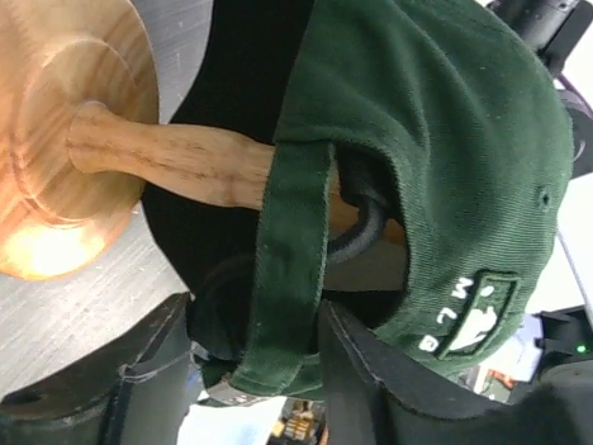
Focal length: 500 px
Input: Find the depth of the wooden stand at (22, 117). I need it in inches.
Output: around 7.8 inches
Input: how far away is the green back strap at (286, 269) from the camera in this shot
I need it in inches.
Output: around 5.2 inches
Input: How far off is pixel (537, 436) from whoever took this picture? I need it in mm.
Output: around 38 millimetres
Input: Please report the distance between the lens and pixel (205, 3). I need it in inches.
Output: around 14.8 inches
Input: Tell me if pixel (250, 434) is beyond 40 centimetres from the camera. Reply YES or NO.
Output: YES
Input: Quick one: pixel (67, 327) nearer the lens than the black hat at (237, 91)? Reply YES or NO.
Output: NO
